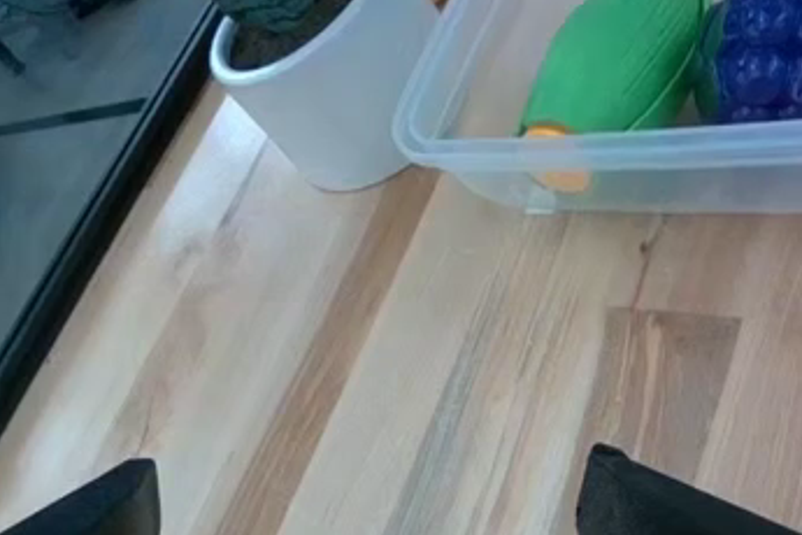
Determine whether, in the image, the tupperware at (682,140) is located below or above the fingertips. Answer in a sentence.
The tupperware at (682,140) appears above the fingertips in the image.
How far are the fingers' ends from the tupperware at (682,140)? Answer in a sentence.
The gap from the gripper tips to the tupperware at (682,140) is around 5.9 in.
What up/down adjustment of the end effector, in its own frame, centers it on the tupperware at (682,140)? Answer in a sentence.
The TCP, moving up or down in the end effector's frame to center on the tupperware at (682,140), needs to go 1.6 in up.
